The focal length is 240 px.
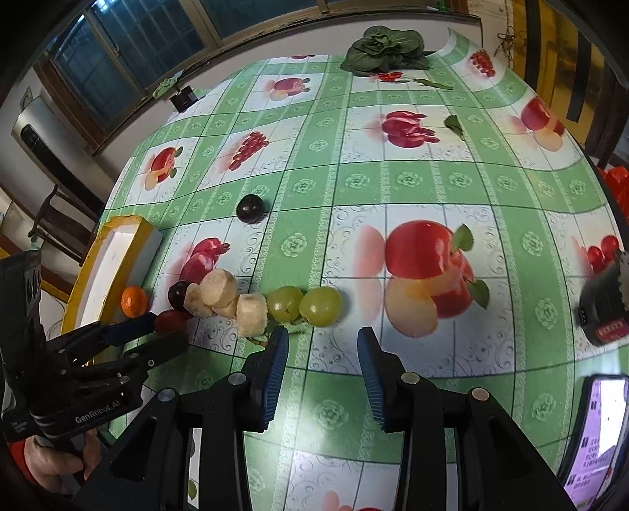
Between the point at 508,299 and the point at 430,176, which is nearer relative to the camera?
the point at 508,299

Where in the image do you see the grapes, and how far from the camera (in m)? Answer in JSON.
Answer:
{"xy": [304, 304], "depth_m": 0.152}

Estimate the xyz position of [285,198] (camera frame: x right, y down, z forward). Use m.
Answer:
(-0.035, -0.071, 0.229)

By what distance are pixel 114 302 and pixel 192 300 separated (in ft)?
0.442

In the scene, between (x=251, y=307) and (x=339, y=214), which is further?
(x=339, y=214)

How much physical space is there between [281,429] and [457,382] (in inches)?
4.67

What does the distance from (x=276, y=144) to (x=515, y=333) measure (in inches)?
12.67

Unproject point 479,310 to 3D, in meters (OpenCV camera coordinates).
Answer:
(0.107, 0.027, 0.137)

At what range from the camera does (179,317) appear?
0.181m

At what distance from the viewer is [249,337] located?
171mm

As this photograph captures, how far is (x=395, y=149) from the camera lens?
8.76 inches

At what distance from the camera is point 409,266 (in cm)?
16.6

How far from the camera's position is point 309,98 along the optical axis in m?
0.339

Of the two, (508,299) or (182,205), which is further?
(182,205)

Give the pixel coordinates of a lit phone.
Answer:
(597,432)

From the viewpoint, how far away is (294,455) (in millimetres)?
127

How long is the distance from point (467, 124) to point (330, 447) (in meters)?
0.355

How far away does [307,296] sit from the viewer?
0.153 m

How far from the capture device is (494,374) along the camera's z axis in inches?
4.53
